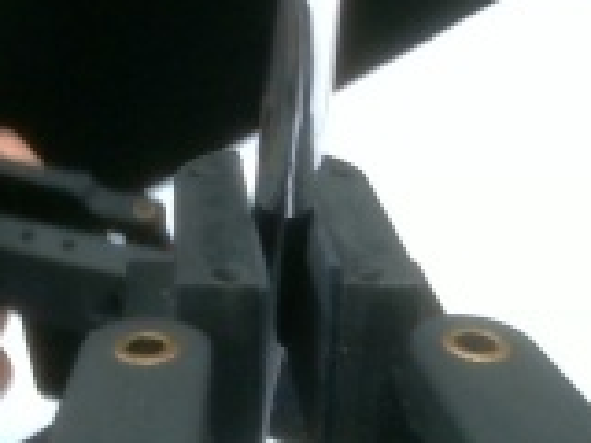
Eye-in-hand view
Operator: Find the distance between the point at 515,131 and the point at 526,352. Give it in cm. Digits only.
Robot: 36.7
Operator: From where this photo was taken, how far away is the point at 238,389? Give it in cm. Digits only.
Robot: 8.0
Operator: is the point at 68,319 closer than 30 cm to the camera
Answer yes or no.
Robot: Yes.
